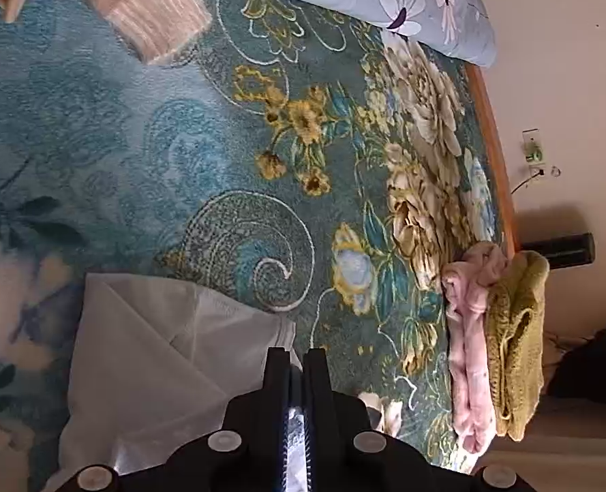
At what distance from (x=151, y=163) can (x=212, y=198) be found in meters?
0.05

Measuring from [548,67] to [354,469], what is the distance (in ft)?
7.11

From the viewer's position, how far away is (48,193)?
190 millimetres

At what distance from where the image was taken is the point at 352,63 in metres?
0.45

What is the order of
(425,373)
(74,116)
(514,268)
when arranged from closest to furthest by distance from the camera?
(74,116), (425,373), (514,268)

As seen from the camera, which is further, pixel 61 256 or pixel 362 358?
pixel 362 358

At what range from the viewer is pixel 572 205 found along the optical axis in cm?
173.7

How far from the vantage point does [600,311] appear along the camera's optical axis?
5.644 feet

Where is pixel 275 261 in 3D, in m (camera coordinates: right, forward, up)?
(-0.021, 0.319, -0.012)

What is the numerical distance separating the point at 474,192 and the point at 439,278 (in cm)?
28.8

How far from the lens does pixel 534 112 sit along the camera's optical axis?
1.75 m

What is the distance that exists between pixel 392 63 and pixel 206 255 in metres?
0.43

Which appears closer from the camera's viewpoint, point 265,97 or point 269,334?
point 269,334

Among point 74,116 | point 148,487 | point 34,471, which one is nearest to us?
point 148,487

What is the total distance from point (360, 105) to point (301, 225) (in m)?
0.19

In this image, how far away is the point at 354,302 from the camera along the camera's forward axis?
0.40 m

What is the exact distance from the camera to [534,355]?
24.42 inches

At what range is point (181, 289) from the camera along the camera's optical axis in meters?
0.24

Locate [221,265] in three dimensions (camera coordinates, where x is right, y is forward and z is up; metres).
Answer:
(-0.055, 0.278, -0.013)

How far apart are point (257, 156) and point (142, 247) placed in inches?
4.85

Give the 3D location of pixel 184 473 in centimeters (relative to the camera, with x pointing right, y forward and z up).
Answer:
(-2.1, 6.4, -4.0)

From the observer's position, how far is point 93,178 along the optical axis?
8.37 inches

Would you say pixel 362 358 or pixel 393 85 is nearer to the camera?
pixel 362 358
